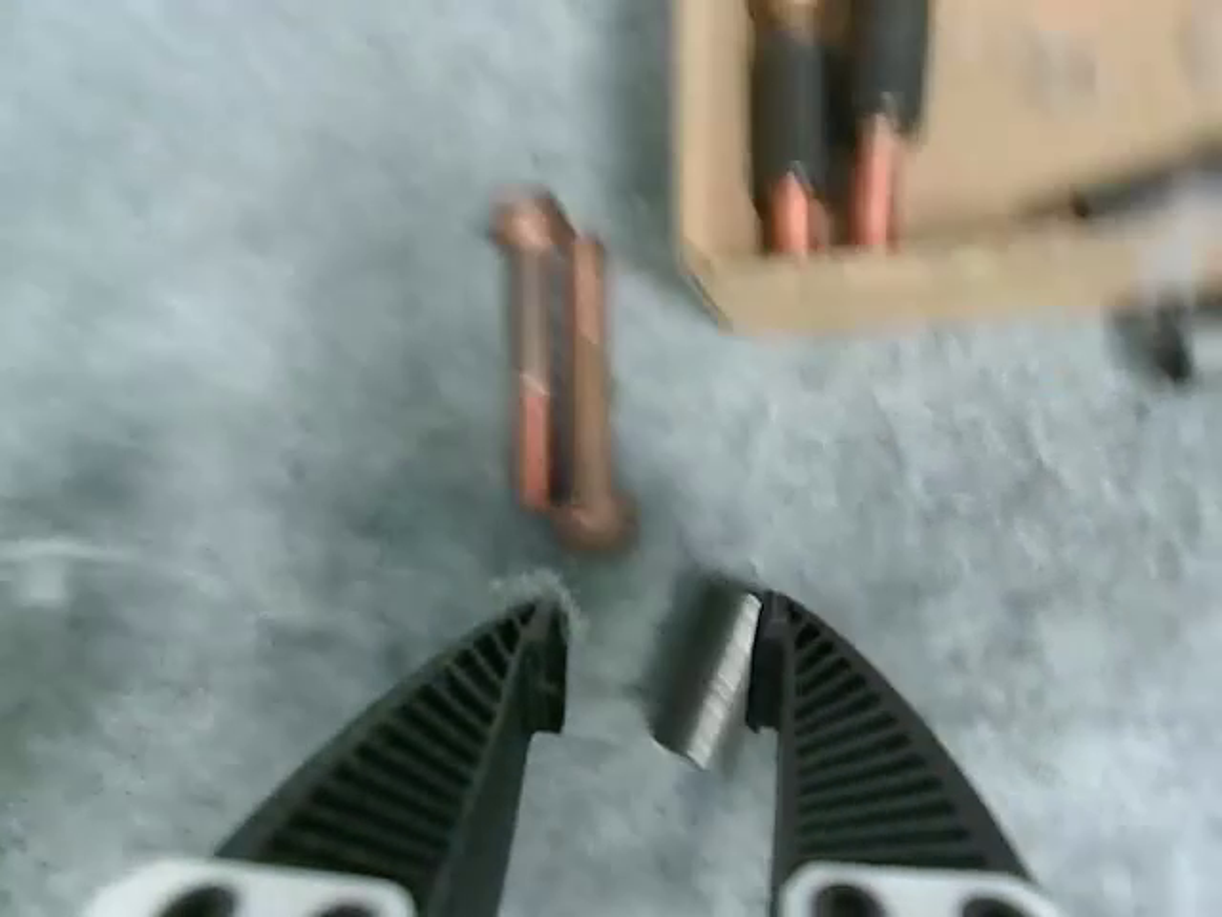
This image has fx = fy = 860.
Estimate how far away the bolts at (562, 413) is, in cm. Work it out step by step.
Physical size ≈ 8.3 cm
Edge pixels: (539, 190), (576, 547)
Apparent size = √((576 − 539)² + (547 − 190)²) = 359 px
Distance from the camera = focal length × physical size ÷ apparent size = 860 × 8.3 ÷ 359 = 19.9 cm
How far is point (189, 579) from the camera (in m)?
0.220
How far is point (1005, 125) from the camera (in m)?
0.180
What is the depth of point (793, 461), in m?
0.181
